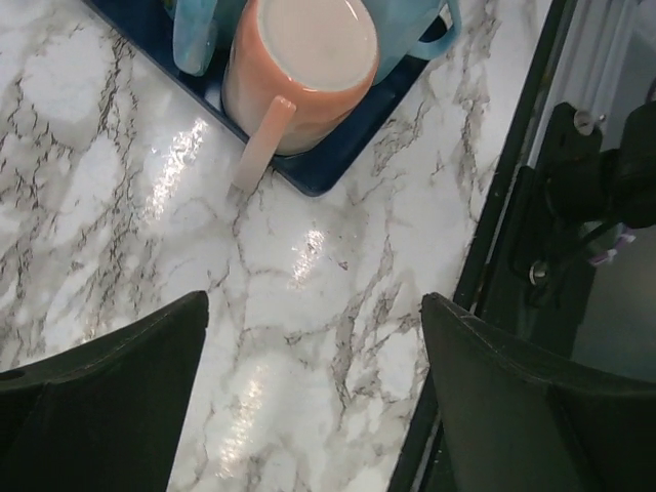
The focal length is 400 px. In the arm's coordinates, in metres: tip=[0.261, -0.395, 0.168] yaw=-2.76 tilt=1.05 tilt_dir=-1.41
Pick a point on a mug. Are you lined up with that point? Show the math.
Mug: at (303, 55)
Going straight down, the gripper lands at: (246, 302)
Error right in the image ≈ 0.011 m
Error up in the image ≈ 0.133 m
Image right, in the arm's axes = (cos(yaw), sin(yaw)) = (cos(-2.76), sin(-2.76)) = (-0.928, -0.372)
Image up, in the arm's axes = (-sin(yaw), cos(yaw)) = (0.372, -0.928)
Move = error right × image right + error up × image up = 0.011 × (-0.928, -0.372) + 0.133 × (0.372, -0.928) = (0.039, -0.128) m
New position = tip + move = (0.261, -0.395) + (0.039, -0.128) = (0.300, -0.523) m
Length of the move = √(0.039² + (-0.128)²) = 0.134 m
Lined up (within 0.02 m)? 0.134 ≥ 0.02, so no
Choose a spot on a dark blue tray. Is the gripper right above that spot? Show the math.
Dark blue tray: at (141, 21)
Going straight down, the gripper lands at: (246, 302)
Error right in the image ≈ -0.079 m
Error up in the image ≈ 0.191 m
Image right, in the arm's axes = (cos(yaw), sin(yaw)) = (cos(-2.76), sin(-2.76)) = (-0.928, -0.372)
Image up, in the arm's axes = (-sin(yaw), cos(yaw)) = (0.372, -0.928)
Move = error right × image right + error up × image up = -0.079 × (-0.928, -0.372) + 0.191 × (0.372, -0.928) = (0.144, -0.148) m
New position = tip + move = (0.261, -0.395) + (0.144, -0.148) = (0.405, -0.543) m
Length of the move = √(0.144² + (-0.148)²) = 0.206 m
Lined up (within 0.02 m)? 0.206 ≥ 0.02, so no
